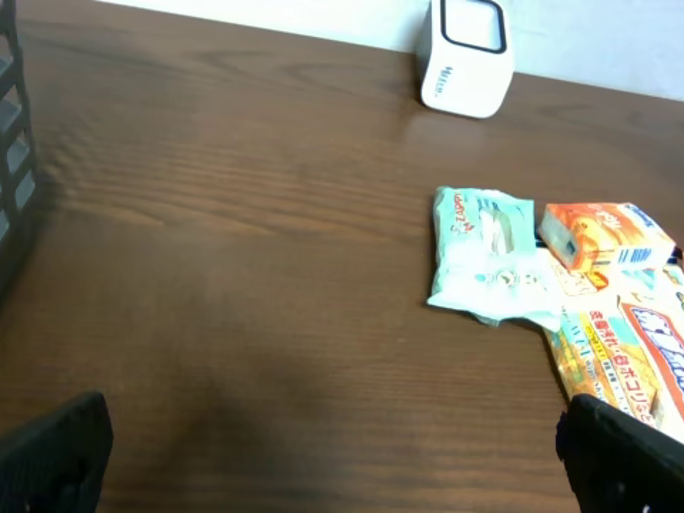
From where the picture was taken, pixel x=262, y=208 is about 33.2 centimeters away.
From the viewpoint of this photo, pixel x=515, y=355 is 29.0 centimeters away.
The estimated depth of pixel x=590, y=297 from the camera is 29.7 centimeters.
